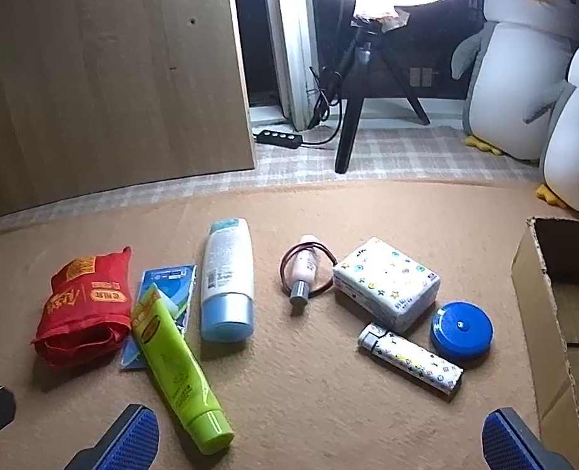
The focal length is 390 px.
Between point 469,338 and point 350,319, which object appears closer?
point 469,338

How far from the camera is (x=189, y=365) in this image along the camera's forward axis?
265 millimetres

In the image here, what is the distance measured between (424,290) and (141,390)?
0.800 feet

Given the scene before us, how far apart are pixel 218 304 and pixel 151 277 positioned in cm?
10.7

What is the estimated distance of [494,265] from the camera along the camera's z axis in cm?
32.8

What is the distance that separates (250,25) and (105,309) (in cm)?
44.4

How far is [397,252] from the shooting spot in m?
0.320

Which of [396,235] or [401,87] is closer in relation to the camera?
[396,235]

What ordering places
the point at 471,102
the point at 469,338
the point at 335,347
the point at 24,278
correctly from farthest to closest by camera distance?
the point at 471,102
the point at 24,278
the point at 335,347
the point at 469,338

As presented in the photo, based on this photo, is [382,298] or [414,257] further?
[414,257]

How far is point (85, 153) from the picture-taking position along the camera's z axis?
51.2cm

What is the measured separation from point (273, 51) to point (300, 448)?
511mm

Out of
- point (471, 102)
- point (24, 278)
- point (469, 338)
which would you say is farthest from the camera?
point (471, 102)

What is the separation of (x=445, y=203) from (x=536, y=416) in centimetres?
25.0

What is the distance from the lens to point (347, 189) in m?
0.440

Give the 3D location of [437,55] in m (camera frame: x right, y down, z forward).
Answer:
(0.223, -0.293, 0.535)

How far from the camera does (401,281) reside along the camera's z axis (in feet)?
0.963

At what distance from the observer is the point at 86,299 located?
31.4 centimetres

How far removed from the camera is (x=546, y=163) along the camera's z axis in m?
0.374

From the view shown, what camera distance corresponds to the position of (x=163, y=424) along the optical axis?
25.9 centimetres

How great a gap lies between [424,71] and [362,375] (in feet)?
1.630

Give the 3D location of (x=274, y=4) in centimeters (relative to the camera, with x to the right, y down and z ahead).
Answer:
(-2.6, -31.8, 46.3)

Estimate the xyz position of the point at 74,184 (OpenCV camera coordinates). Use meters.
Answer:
(-0.336, -0.090, 0.540)
